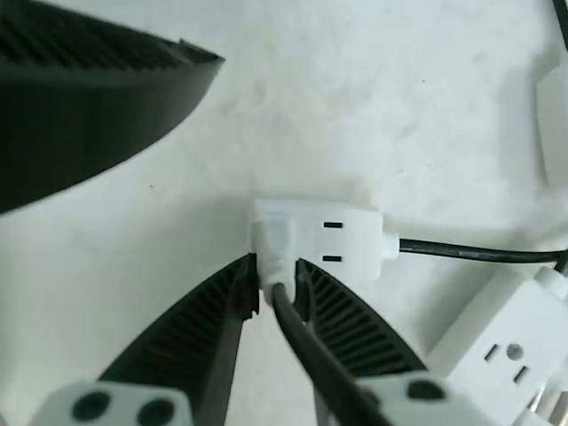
[INFO] more distant of point (356, 120) / point (57, 411): Point (356, 120)
[INFO] estimated depth of point (108, 287): 15.3 cm
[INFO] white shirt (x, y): No white shirt in view
